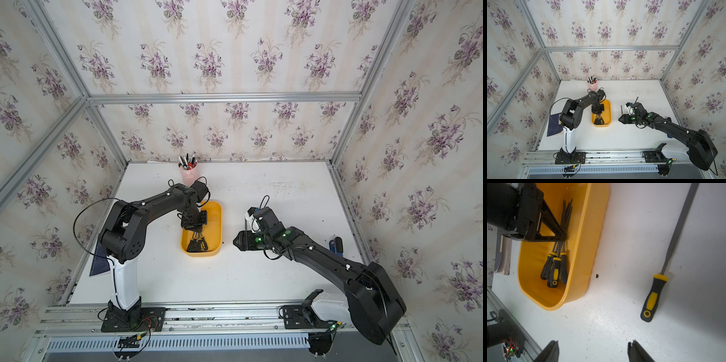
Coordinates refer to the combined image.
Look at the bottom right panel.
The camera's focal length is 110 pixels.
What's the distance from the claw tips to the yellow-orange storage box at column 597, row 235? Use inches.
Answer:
Approximately 6 in.
